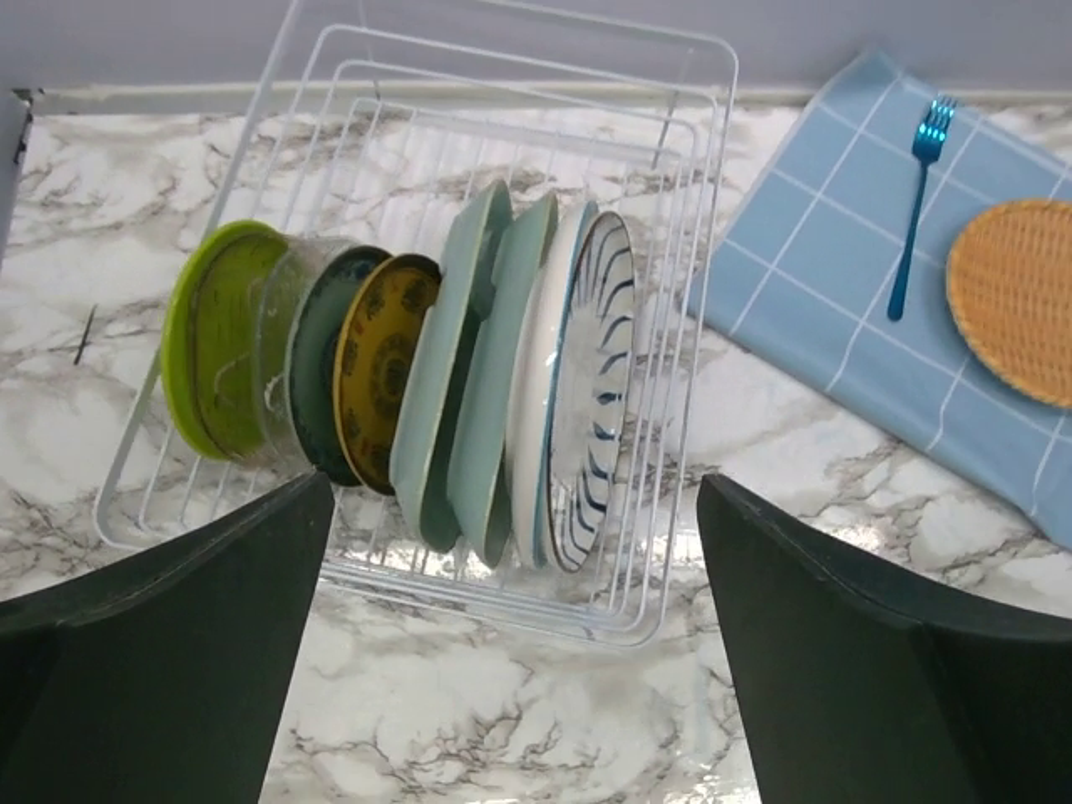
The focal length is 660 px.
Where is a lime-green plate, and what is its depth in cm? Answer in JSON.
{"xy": [206, 339], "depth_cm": 35.4}
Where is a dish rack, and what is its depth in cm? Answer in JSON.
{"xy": [422, 101], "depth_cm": 56.3}
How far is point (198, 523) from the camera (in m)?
0.46
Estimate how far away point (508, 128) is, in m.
0.56
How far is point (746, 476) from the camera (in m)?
0.48
